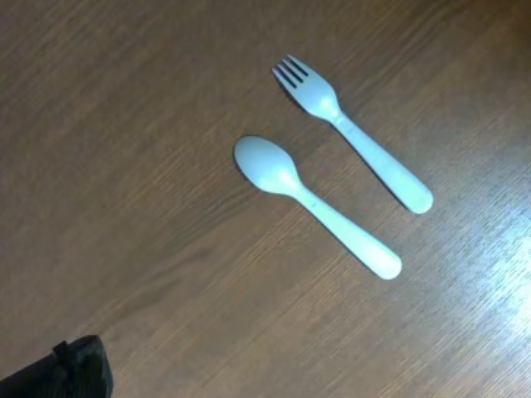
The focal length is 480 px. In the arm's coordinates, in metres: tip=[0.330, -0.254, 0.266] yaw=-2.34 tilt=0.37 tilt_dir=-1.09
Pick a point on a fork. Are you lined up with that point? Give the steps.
Fork: at (302, 81)
Going straight down, the gripper lands at: (296, 207)
Offset right in the picture ≈ 0.004 m
Offset up in the picture ≈ 0.095 m
Picture right, in the arm's axes = (cos(yaw), sin(yaw)) = (cos(-2.34), sin(-2.34)) = (-0.696, -0.718)
Picture up, in the arm's axes = (-sin(yaw), cos(yaw)) = (0.718, -0.696)
Move = offset right · picture right + offset up · picture up = 0.004 · (-0.696, -0.718) + 0.095 · (0.718, -0.696) = (0.065, -0.069) m
Target = tip + move = (0.330, -0.254) + (0.065, -0.069) = (0.395, -0.323) m
Length of the move = √(0.065² + (-0.069)²) = 0.095 m
Lined up (within 0.02 m)? 0.095 ≥ 0.02, so no
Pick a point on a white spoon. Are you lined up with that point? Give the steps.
White spoon: at (265, 163)
Going straight down, the gripper lands at: (296, 207)
Offset right in the picture ≈ -0.023 m
Offset up in the picture ≈ 0.035 m
Picture right, in the arm's axes = (cos(yaw), sin(yaw)) = (cos(-2.34), sin(-2.34)) = (-0.696, -0.718)
Picture up, in the arm's axes = (-sin(yaw), cos(yaw)) = (0.718, -0.696)
Move = offset right · picture right + offset up · picture up = -0.023 · (-0.696, -0.718) + 0.035 · (0.718, -0.696) = (0.041, -0.008) m
Target = tip + move = (0.330, -0.254) + (0.041, -0.008) = (0.371, -0.262) m
Length of the move = √(0.041² + (-0.008)²) = 0.042 m
Lined up (within 0.02 m)? 0.042 ≥ 0.02, so no
